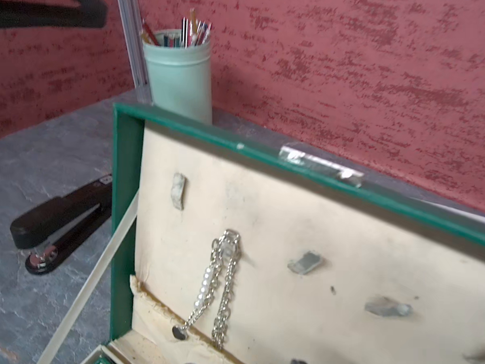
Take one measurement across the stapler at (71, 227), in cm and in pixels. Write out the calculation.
Real size: about 6.0 cm
Opposite edges: (56, 197), (80, 244)
Size in pixels = sqrt((80 - 56)^2 + (244 - 197)^2) = 53 px
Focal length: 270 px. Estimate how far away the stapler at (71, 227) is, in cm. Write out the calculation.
Distance = focal length * real size / size in pixels = 270 * 6.0 / 53 = 30.6 cm
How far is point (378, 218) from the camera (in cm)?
11.4
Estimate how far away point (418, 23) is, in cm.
37.7
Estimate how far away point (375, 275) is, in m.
0.121
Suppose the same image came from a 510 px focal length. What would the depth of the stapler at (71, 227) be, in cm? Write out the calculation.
Distance = focal length * real size / size in pixels = 510 * 6.0 / 53 = 57.7 cm
